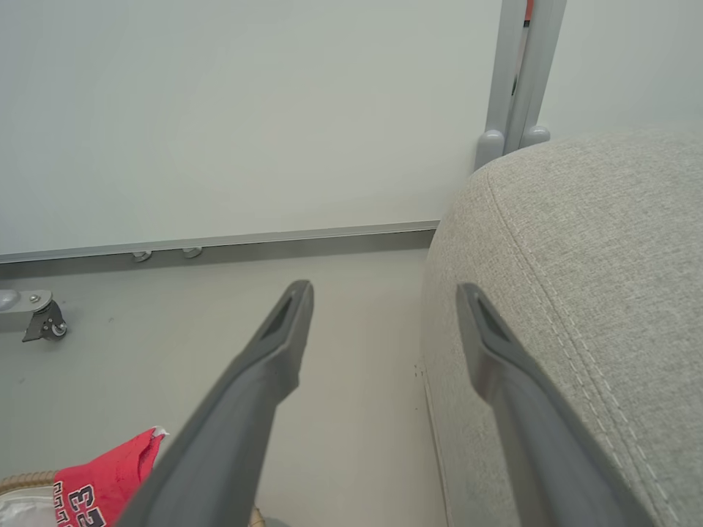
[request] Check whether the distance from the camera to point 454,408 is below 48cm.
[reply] yes
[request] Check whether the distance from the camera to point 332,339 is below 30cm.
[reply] no
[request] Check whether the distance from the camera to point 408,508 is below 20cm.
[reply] no
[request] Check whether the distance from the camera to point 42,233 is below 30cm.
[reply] no
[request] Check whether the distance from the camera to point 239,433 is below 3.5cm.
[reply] no
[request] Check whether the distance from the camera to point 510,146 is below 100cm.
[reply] yes
